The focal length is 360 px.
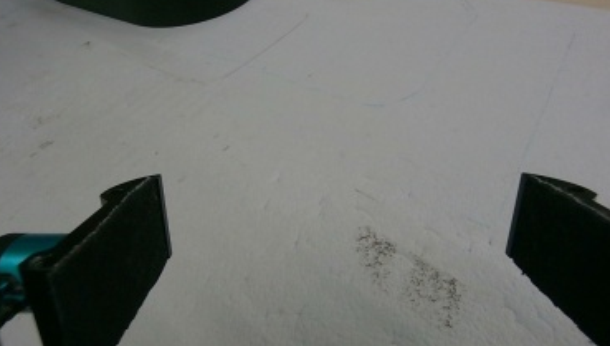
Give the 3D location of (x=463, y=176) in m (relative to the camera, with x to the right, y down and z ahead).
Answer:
(0.081, 0.002, 0.186)

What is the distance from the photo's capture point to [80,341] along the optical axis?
0.199ft

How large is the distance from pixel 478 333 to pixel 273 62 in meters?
0.224

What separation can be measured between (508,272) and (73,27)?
43.0 centimetres

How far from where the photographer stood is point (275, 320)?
14.4 centimetres

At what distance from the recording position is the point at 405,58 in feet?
0.871

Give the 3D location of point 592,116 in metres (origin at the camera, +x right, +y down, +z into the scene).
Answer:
(0.165, -0.032, 0.207)

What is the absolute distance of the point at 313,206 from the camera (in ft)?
0.595

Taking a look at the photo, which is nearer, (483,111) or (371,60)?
(483,111)

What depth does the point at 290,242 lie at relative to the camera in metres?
0.168

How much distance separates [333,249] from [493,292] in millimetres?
67

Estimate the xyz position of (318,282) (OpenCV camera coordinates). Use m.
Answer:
(0.006, 0.047, 0.153)

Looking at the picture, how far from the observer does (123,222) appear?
0.075 metres

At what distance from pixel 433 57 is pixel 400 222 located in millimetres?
151

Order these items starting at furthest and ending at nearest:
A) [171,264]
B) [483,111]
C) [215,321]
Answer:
[483,111]
[171,264]
[215,321]

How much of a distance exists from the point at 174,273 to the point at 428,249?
0.115 m

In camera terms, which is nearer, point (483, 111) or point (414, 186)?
point (414, 186)

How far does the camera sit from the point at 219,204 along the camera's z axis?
0.187 m

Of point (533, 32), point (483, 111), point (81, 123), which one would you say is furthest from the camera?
point (533, 32)

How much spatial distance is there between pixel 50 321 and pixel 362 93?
0.707ft

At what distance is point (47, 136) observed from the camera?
0.791 ft

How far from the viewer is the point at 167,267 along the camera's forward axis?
16.4cm
